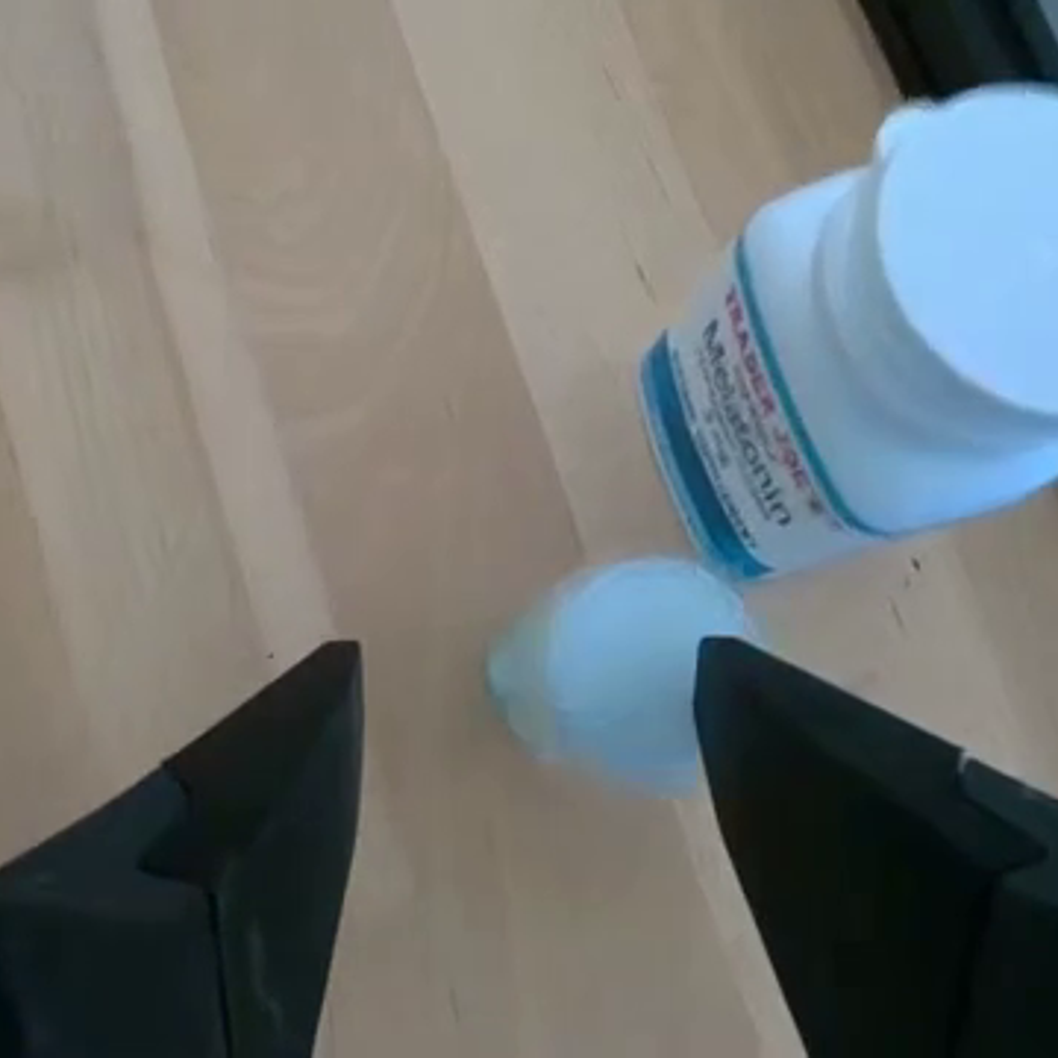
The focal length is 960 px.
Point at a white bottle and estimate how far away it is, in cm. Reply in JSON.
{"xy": [947, 307], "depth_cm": 10.0}
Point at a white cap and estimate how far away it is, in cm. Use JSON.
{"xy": [1033, 254], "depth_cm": 10.1}
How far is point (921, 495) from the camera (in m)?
0.118
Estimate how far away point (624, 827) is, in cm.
16.8
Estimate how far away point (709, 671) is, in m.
0.107
